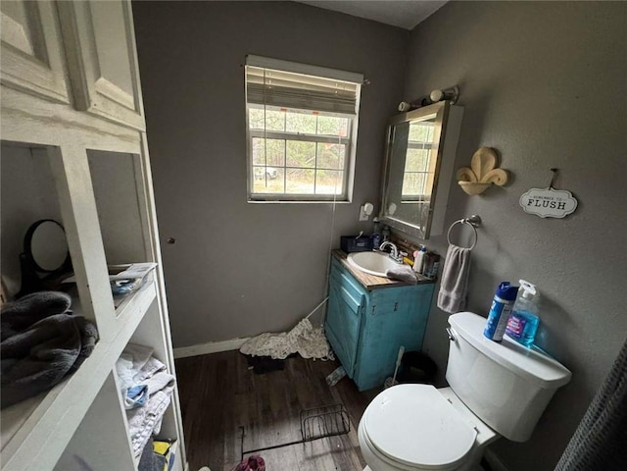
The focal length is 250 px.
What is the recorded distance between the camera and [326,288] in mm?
2094

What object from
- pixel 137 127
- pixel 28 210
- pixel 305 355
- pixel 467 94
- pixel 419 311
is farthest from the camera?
pixel 305 355

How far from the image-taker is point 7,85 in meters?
0.34

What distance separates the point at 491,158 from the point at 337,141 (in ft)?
3.34

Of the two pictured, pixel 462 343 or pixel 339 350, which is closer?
pixel 462 343

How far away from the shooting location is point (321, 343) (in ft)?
6.73

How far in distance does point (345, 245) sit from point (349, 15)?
153 centimetres

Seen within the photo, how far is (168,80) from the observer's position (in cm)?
146

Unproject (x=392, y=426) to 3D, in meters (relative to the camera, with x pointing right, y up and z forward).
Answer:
(0.32, -0.78, 1.04)

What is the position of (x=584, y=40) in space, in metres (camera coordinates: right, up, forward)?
(0.96, 0.69, 0.90)

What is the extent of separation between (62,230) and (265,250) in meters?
1.20

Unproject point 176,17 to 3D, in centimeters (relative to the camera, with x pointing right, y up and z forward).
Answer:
(-76, 120, 140)

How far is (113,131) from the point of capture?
64cm

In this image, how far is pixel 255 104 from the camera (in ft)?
5.33

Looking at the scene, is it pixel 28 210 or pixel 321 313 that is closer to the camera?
pixel 28 210

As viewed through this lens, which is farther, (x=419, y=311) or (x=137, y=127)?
(x=419, y=311)

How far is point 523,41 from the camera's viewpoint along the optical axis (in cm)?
108

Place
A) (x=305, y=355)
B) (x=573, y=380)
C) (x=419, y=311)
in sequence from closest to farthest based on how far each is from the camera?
(x=573, y=380)
(x=419, y=311)
(x=305, y=355)

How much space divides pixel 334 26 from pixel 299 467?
2537mm

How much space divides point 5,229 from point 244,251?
129cm

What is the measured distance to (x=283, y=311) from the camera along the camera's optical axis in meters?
2.06

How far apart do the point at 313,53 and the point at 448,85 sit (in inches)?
33.6

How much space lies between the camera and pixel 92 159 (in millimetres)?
780
